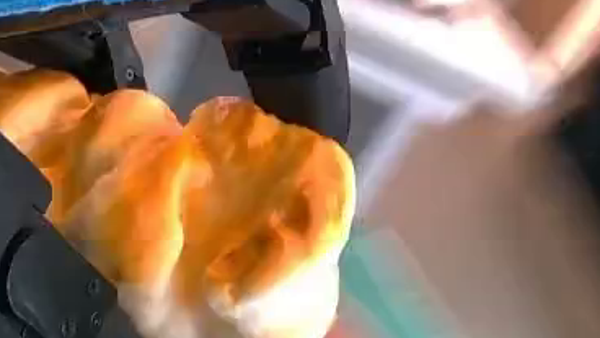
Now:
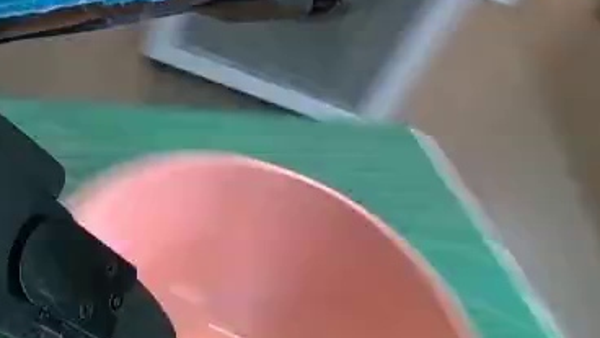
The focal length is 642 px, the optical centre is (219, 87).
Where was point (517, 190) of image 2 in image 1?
[483, 306]
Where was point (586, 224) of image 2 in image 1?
out of view
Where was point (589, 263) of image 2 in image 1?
out of view
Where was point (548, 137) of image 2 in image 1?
[512, 255]
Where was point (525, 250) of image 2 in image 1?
out of view
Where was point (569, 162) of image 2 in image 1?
[534, 280]
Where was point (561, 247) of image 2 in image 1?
out of view
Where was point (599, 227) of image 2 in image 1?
out of view
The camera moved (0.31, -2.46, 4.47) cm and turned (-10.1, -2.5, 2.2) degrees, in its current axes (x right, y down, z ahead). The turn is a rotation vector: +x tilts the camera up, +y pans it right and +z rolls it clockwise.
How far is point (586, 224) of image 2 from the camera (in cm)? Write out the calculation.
In image 1: out of view, so can't triangulate
Depth ~ 180.0 cm
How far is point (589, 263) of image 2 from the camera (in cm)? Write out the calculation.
In image 1: out of view, so can't triangulate
Depth ~ 167.4 cm
